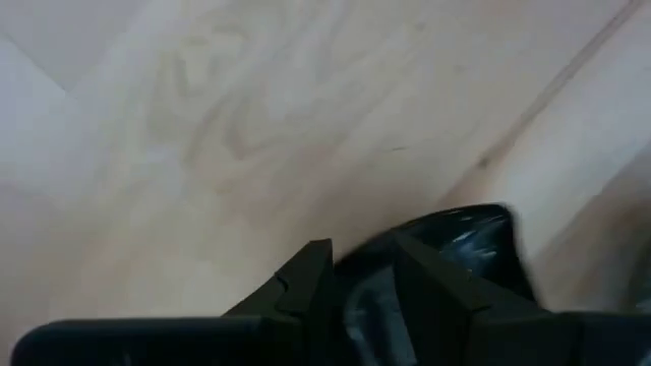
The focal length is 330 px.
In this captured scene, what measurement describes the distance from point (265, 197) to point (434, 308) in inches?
3.29

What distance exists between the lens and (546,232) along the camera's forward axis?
5.27 inches

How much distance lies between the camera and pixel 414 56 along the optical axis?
5.02 inches

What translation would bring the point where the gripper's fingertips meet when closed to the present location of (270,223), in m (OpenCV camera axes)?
(-0.034, -0.004, 0.027)

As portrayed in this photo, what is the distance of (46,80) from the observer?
0.13 m

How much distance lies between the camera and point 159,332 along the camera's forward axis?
1.39 inches

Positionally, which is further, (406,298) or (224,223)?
(224,223)

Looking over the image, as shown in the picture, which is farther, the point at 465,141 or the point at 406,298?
the point at 465,141

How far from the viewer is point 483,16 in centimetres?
12.5

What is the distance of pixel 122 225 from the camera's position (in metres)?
0.14

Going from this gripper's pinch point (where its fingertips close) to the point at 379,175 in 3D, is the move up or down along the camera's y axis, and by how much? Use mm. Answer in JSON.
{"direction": "up", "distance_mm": 24}

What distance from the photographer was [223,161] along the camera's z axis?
0.13m

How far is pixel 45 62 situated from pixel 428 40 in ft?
0.50

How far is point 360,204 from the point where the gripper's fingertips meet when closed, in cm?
2.8

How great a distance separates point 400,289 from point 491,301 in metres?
0.04

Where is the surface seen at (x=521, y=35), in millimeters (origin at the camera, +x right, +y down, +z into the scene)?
(74, -58, 126)

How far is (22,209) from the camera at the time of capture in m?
0.14

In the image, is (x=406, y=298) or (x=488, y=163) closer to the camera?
(x=406, y=298)

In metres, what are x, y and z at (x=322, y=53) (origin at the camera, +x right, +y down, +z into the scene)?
(-0.002, -0.052, 0.128)

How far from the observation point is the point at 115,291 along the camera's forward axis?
0.467ft

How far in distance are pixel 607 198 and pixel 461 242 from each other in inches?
2.64

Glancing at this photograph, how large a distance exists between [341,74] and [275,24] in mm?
32

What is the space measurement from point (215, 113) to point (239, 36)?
0.104 ft

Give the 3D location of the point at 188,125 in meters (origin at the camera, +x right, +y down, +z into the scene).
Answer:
(-0.056, -0.025, 0.133)

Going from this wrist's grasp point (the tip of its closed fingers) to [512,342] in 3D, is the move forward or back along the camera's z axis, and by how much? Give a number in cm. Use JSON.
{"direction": "back", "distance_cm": 6.4}
